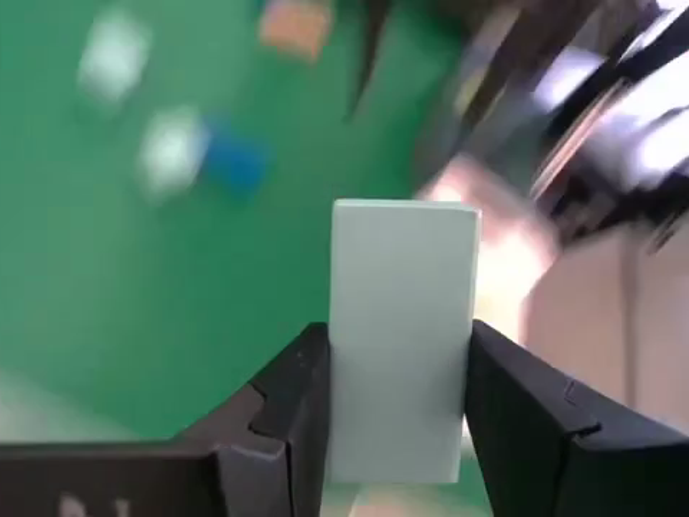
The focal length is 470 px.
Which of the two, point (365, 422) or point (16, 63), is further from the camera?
point (16, 63)

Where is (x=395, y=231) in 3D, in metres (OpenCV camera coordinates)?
(0.010, -0.005, 0.096)

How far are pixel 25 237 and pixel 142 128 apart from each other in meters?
0.10

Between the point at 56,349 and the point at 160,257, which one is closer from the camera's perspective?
the point at 56,349

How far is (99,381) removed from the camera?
0.26 meters

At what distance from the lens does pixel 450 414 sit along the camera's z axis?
100 millimetres

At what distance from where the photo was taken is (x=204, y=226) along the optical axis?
0.32m

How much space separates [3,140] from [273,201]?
0.552 feet

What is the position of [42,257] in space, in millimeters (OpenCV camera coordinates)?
(-170, 0, 261)

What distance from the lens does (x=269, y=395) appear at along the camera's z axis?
0.224 ft

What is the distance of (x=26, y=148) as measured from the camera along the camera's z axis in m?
0.27

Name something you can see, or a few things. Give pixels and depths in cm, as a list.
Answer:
- mint-teal bar (399, 345): 9.7 cm

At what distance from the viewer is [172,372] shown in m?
0.28

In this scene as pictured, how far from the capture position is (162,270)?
0.967ft

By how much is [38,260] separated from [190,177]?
0.11 m

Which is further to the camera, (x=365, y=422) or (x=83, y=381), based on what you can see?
(x=83, y=381)

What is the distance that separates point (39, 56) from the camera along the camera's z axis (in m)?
0.29
